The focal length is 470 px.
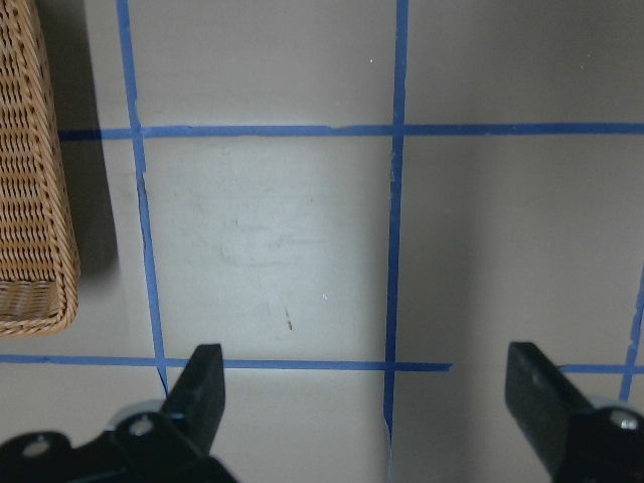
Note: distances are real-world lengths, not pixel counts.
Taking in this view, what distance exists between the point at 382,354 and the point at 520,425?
35.4 centimetres

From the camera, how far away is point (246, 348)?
487 mm

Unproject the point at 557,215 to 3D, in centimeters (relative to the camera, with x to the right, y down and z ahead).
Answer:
(21.1, -2.2, 43.5)

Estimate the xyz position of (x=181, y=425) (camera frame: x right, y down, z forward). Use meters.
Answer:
(-0.034, 0.043, 0.109)

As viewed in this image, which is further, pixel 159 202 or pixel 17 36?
pixel 159 202

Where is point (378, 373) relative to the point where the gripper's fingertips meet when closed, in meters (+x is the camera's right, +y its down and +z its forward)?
(0.039, 0.100, 0.328)

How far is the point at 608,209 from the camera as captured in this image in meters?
0.43

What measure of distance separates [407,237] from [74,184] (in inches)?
12.62

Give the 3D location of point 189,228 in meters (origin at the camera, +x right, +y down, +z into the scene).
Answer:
(-0.136, -0.011, 0.455)

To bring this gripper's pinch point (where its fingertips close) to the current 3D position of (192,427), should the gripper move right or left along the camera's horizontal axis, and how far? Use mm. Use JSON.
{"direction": "left", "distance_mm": 45}

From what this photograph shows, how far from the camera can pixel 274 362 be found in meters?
0.49

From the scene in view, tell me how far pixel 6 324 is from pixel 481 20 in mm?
488

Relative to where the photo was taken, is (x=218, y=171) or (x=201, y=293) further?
(x=201, y=293)

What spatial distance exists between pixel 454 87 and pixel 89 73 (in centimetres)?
32.5

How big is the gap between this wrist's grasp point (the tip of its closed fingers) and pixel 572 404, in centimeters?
6.8

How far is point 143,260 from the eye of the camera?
1.529 feet

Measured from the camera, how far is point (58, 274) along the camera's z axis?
0.40m

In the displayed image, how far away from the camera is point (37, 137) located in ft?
1.25

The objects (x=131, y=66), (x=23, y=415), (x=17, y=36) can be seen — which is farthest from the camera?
(x=23, y=415)

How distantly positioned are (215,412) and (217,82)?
0.35 meters

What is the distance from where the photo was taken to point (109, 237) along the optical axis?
461mm

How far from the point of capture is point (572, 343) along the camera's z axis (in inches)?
18.41

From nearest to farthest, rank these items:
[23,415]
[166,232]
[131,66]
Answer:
[131,66], [166,232], [23,415]

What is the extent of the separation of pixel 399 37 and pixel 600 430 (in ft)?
1.22

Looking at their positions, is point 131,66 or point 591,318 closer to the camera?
point 131,66

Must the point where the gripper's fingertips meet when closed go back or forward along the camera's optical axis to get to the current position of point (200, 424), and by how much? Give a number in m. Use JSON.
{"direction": "back", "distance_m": 0.039}

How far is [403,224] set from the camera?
0.45 m
